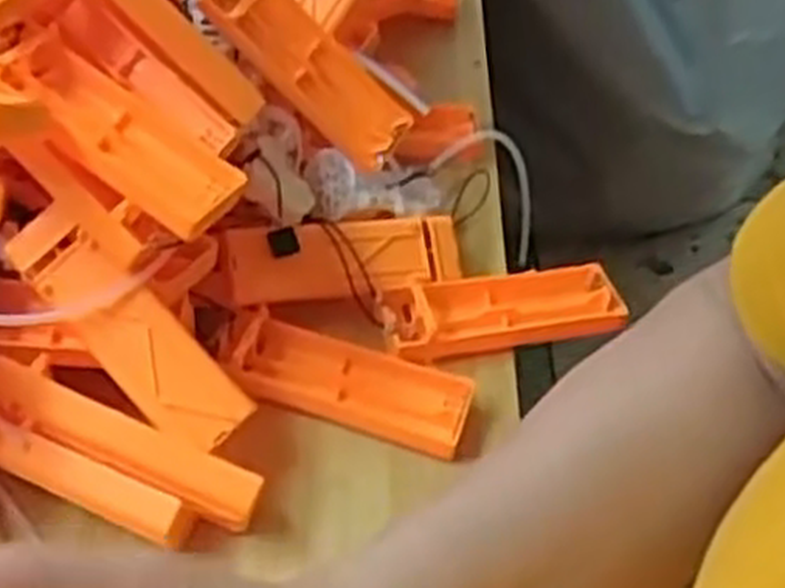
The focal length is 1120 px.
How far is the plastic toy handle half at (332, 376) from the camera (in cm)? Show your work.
Edges: (223, 343), (468, 423)
Actual size ~ 10.6 cm
Size in the image = sqrt((468 - 223)**2 + (423 - 343)**2) = 258 px
Depth = focal length * actual size / size in the image = 1120 * 10.6 / 258 = 46.0 cm
